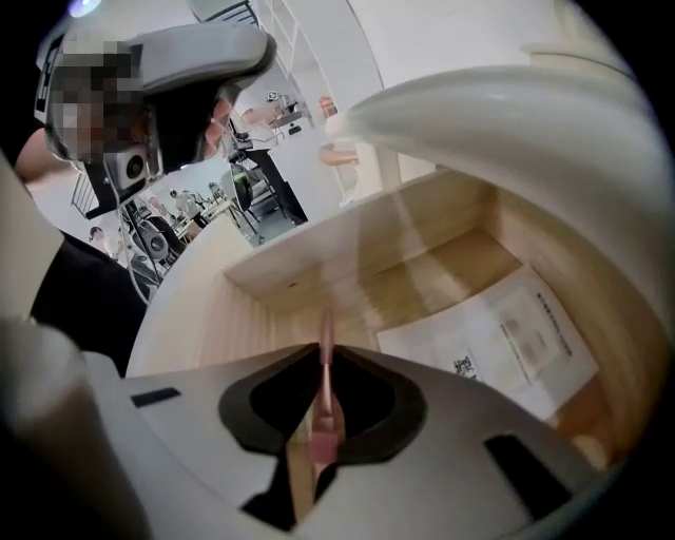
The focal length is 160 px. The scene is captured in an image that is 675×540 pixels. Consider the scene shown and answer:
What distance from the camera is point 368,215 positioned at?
10.7 centimetres

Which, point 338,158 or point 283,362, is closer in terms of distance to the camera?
point 283,362

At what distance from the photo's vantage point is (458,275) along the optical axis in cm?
12.2

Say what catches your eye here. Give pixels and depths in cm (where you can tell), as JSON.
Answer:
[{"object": "thin pink stick", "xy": [327, 363], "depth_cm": 10.0}, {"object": "printed sheet", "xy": [507, 343]}, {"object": "drawer floor", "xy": [422, 268], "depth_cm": 13.9}]

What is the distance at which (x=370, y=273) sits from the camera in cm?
14.9

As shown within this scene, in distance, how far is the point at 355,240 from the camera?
12.0 centimetres

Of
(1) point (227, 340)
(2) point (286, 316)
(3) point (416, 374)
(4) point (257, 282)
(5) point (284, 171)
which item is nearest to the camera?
(3) point (416, 374)

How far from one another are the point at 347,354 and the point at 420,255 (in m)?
0.12

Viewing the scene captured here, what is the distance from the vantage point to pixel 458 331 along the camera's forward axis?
0.10 m

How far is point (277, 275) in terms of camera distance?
0.13 metres

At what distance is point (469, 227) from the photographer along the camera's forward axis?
0.14 metres

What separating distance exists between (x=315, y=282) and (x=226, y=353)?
0.295ft

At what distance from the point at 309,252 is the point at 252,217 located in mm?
2609

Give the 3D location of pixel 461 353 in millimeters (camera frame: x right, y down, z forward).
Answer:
(93, 60, 87)

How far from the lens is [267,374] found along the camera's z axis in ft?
0.21

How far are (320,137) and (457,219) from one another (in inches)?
28.52

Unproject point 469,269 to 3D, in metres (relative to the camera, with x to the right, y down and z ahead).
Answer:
(0.127, -0.001, 0.120)

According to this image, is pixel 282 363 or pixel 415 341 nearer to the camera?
pixel 282 363
